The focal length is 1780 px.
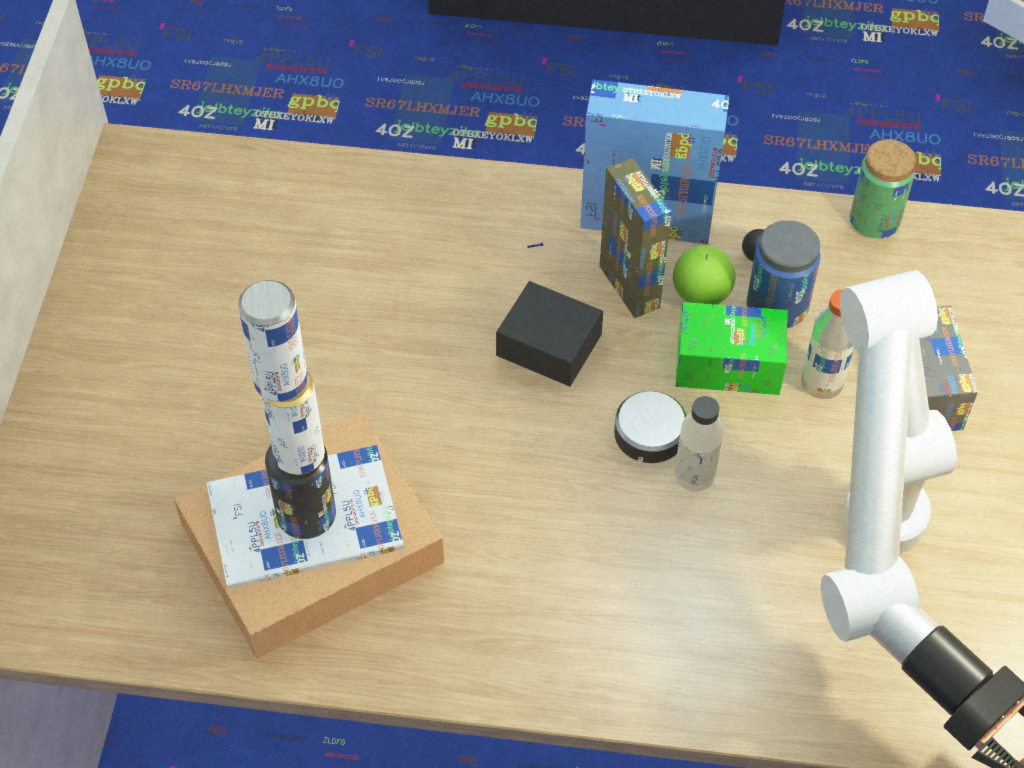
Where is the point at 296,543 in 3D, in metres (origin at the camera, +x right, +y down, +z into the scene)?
(-0.236, 0.175, 1.956)

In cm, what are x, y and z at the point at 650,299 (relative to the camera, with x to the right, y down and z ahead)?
(17.1, -10.4, 219.9)

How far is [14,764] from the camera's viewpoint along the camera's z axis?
2307mm

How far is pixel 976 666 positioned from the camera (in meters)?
1.790

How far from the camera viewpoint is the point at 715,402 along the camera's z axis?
197.6 centimetres

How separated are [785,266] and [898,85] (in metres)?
1.527

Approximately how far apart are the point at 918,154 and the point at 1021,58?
348 millimetres

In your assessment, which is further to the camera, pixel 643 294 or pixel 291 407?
pixel 643 294

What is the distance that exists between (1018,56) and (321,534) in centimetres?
215.8

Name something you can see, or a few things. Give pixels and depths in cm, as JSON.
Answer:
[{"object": "can", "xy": [649, 426], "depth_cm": 208.4}]

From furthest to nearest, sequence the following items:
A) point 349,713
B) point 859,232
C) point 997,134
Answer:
point 997,134
point 859,232
point 349,713

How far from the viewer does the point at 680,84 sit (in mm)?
3498

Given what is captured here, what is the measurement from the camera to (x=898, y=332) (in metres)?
1.861

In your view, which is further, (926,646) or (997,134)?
(997,134)

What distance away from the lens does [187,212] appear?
2312mm

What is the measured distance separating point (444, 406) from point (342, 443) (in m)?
0.156

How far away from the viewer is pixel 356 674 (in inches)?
76.47

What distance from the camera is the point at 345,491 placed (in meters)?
1.994
